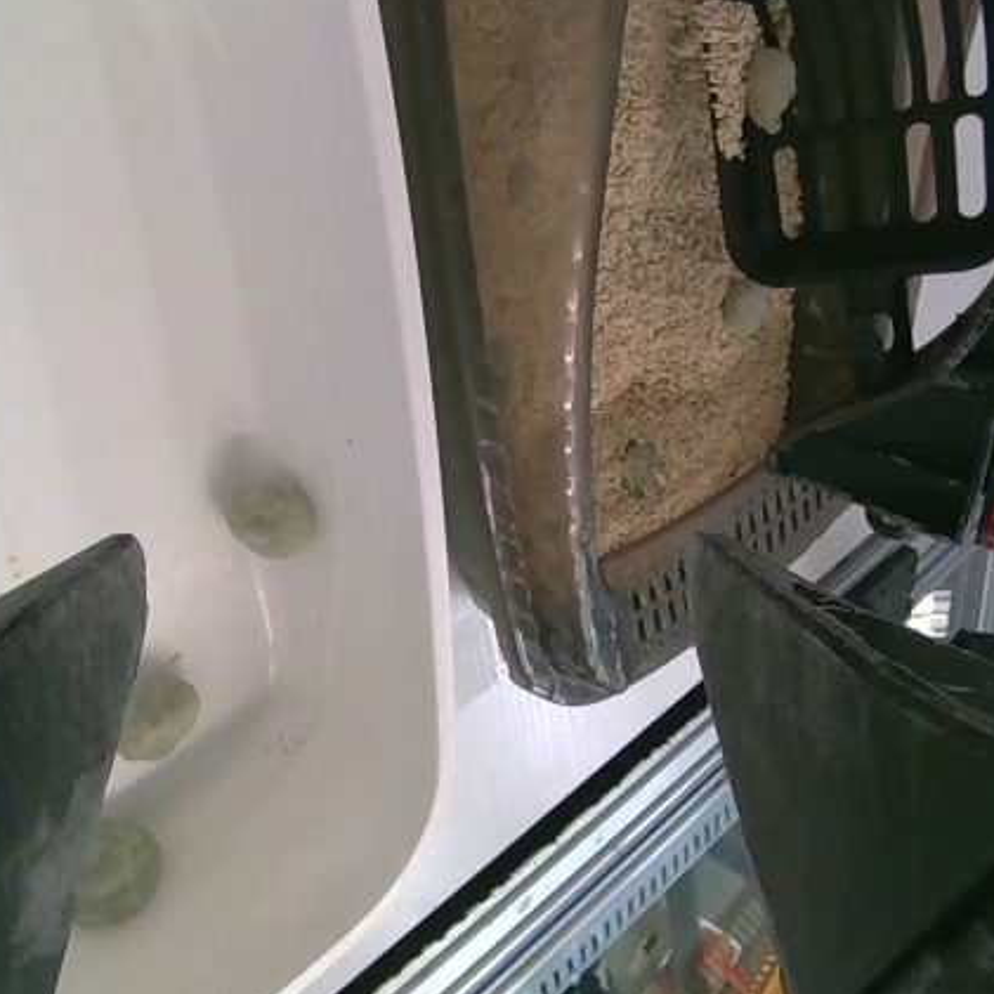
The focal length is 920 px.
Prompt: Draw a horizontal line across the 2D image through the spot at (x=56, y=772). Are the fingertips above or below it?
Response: above

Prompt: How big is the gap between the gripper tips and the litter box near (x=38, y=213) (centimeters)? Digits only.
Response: 17.7

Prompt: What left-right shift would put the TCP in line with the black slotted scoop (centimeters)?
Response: 16.4 right

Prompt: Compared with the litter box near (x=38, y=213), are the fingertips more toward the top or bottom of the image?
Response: bottom

